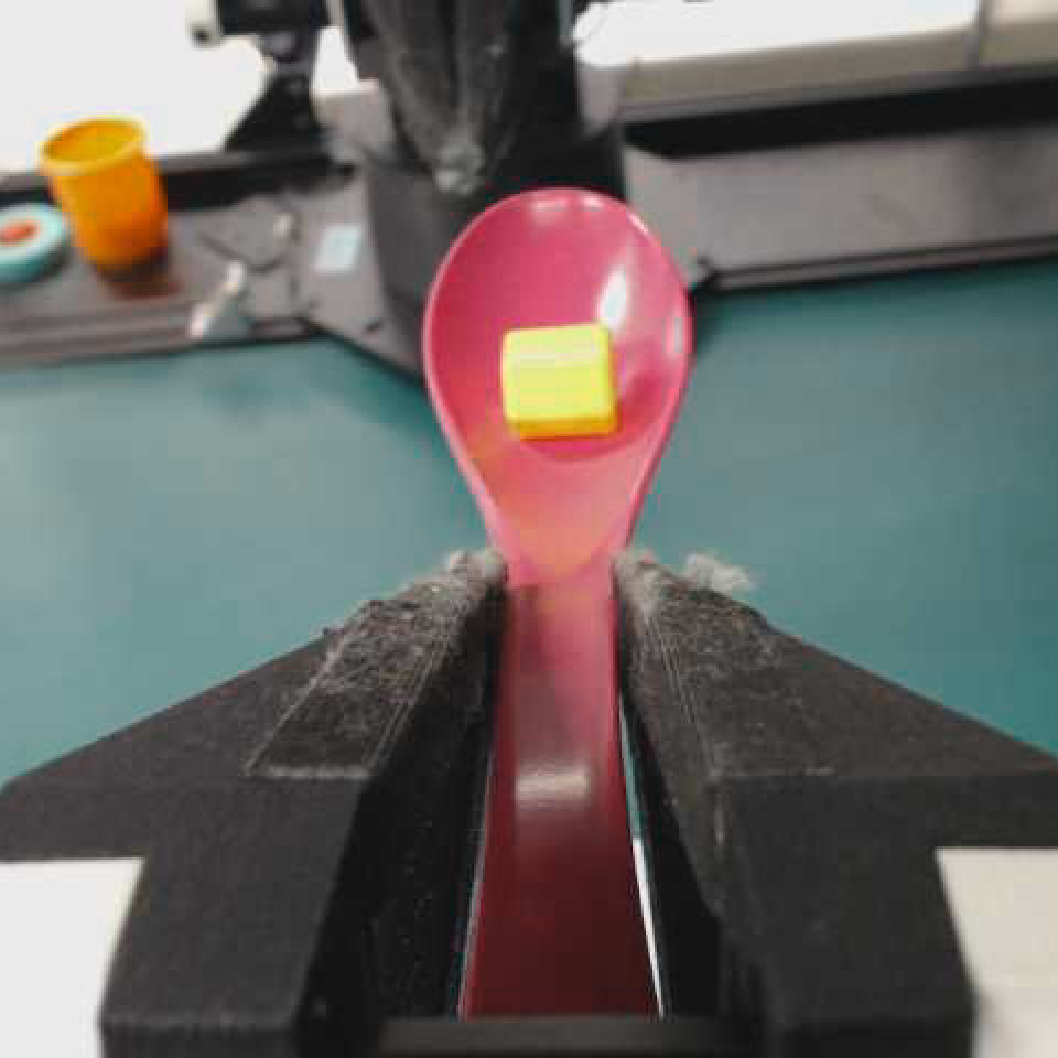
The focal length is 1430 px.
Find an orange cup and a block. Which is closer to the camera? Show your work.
Orange cup: pixel (104, 190), depth ≈ 75.4 cm
Block: pixel (558, 380), depth ≈ 18.5 cm
Depths: 18.5 < 75.4
Answer: block
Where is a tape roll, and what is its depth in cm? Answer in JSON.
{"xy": [18, 241], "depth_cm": 79.7}
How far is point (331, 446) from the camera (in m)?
0.649
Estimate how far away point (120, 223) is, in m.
0.770
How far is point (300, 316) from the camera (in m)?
0.706
